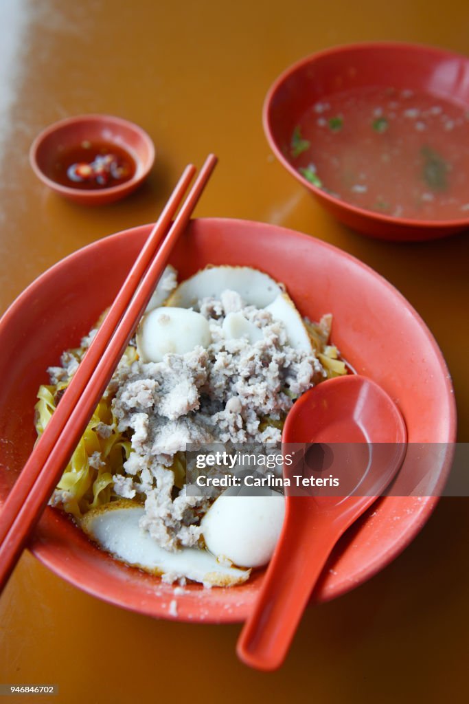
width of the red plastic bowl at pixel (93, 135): 0.06m.
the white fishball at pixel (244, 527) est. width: 0.03m.
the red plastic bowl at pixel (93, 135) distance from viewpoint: 0.51m.
